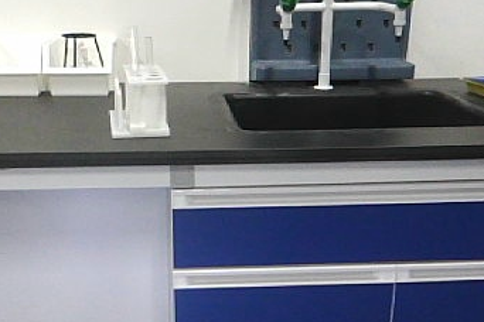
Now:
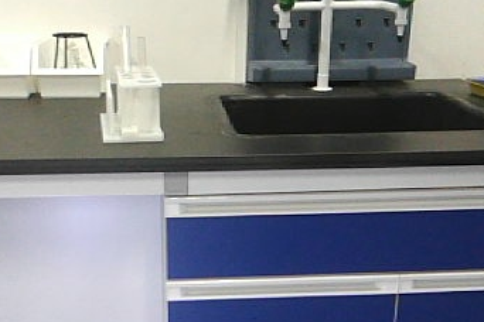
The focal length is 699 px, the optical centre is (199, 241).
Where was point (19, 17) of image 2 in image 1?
[29, 18]
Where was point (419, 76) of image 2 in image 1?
[418, 76]
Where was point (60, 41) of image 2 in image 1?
[69, 41]
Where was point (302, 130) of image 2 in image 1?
[304, 127]
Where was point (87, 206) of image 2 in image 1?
[95, 200]
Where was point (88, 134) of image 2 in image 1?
[97, 130]
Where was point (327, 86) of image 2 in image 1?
[328, 85]
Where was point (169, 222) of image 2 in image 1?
[175, 213]
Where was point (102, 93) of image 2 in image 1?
[111, 91]
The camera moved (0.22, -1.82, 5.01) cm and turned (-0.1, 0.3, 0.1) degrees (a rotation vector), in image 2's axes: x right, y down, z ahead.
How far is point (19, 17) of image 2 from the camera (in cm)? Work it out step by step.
In image 1: (29, 18)
Lens distortion: small
With the camera's turn undone = (29, 18) rotated by (0.1, -0.3, -0.1) degrees = (25, 17)
Disparity in x = 25 − 19 = 6 px, too small to triangulate
Depth by eye ≈ 169.9 cm
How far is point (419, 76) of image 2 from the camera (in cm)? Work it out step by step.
In image 1: (418, 76)
Lens distortion: small
With the camera's turn undone = (418, 76) rotated by (0.1, -0.3, -0.1) degrees = (414, 75)
Disparity in x = 414 − 419 = -5 px, too small to triangulate
Depth by eye ≈ 181.9 cm
